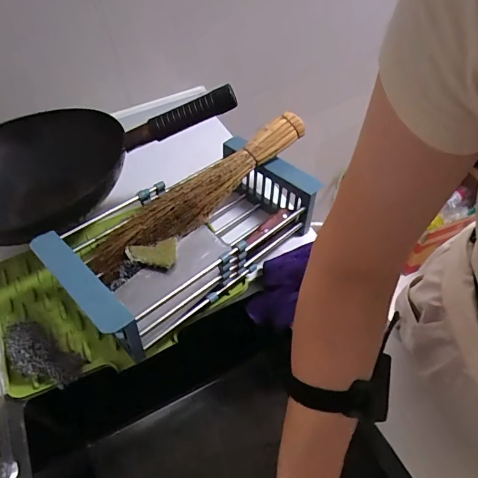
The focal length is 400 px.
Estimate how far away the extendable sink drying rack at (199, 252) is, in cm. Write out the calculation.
Opposite edges: (83, 313), (281, 159)
Physical span across the view: about 38.2 cm
Apparent span = sqrt((281 - 83)^2 + (313 - 159)^2) = 251 px
Distance = focal length * physical span / apparent span = 400 * 38.2 / 251 = 60.9 cm
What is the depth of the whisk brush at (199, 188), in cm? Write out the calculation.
Opposite edges: (91, 268), (303, 126)
Physical span across the view: about 39.9 cm
Apparent span = sqrt((303 - 91)^2 + (268 - 126)^2) = 255 px
Distance = focal length * physical span / apparent span = 400 * 39.9 / 255 = 62.6 cm
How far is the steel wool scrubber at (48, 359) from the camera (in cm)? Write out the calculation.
Opposite edges: (6, 329), (73, 382)
Physical span across the view: about 11.6 cm
Apparent span = sqrt((73 - 6)^2 + (382 - 329)^2) = 85 px
Distance = focal length * physical span / apparent span = 400 * 11.6 / 85 = 54.6 cm
